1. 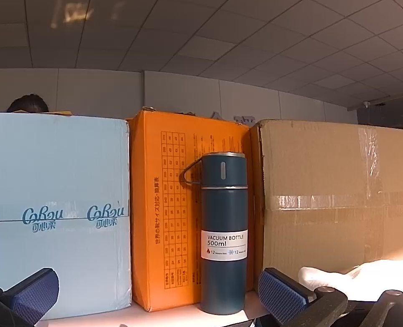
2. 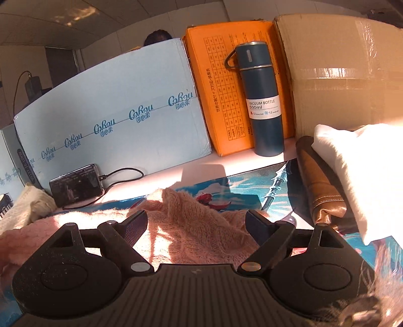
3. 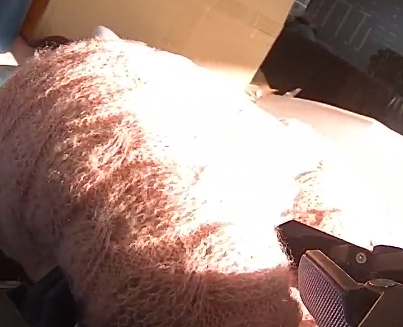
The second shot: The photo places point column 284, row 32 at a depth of 26 centimeters.
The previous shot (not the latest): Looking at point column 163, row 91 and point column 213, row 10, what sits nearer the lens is point column 163, row 91.
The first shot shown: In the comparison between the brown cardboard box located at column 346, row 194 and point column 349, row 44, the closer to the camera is the brown cardboard box located at column 346, row 194.
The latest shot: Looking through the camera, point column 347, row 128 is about 61 centimeters away.
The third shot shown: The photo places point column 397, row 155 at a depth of 61 centimeters.
